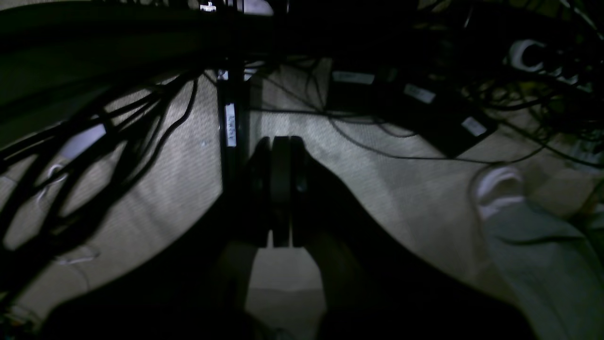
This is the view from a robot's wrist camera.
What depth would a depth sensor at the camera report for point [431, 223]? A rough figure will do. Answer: I'd estimate 74 cm.
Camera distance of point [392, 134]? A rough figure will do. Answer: It's roughly 63 cm from the lens.
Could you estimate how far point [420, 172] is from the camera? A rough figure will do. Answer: It's roughly 67 cm from the lens.
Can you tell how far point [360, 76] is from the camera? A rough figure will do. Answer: Roughly 56 cm from the viewpoint.
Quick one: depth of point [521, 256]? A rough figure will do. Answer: About 65 cm.
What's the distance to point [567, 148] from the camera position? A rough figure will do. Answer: Approximately 62 cm.
